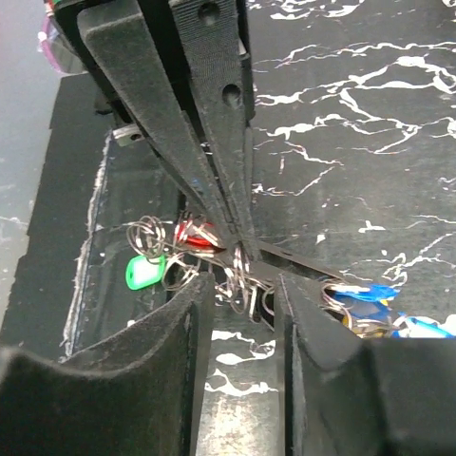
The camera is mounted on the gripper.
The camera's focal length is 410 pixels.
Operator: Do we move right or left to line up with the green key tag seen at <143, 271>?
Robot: left
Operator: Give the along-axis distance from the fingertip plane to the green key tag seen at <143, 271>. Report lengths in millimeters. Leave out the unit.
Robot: 81
